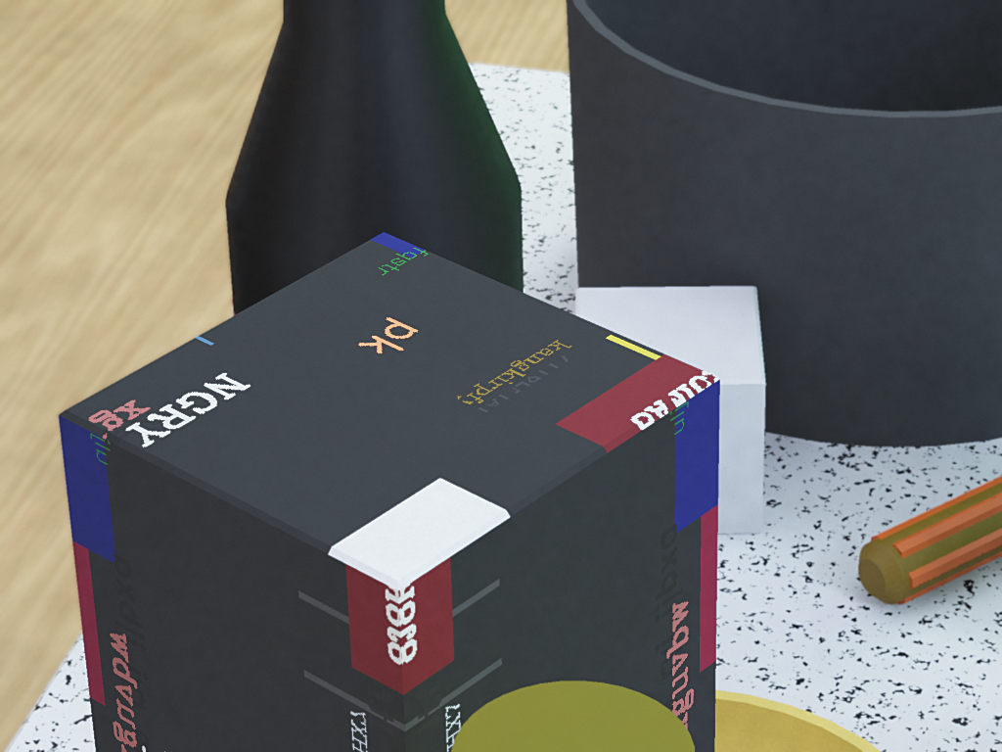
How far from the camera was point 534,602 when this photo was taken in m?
0.47

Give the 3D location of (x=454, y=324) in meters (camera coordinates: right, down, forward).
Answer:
(-0.007, -0.008, 0.495)

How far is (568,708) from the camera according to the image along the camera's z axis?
0.41 metres

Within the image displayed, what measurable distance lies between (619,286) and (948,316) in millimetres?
91

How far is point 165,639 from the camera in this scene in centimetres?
48.3

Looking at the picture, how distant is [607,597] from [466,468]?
0.107 feet

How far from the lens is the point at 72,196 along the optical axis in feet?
7.50

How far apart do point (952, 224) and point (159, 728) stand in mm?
357

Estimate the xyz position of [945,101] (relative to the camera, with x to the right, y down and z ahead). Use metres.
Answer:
(0.129, -0.080, 0.962)

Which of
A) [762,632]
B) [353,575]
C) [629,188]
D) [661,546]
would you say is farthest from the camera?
[629,188]

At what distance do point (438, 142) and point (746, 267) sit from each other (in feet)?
0.63

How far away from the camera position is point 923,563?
0.77 metres

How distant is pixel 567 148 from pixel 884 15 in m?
0.10

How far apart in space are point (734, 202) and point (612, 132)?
0.04 metres

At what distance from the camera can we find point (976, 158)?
792 millimetres

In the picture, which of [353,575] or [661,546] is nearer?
[353,575]

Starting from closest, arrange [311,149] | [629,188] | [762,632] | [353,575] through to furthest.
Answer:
[353,575]
[311,149]
[762,632]
[629,188]

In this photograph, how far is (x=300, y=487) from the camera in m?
0.46

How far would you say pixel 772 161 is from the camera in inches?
31.52

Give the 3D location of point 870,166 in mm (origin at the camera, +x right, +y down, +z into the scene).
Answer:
(88, -50, 794)

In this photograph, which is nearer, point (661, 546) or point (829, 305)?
point (661, 546)

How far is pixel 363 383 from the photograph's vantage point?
0.48m
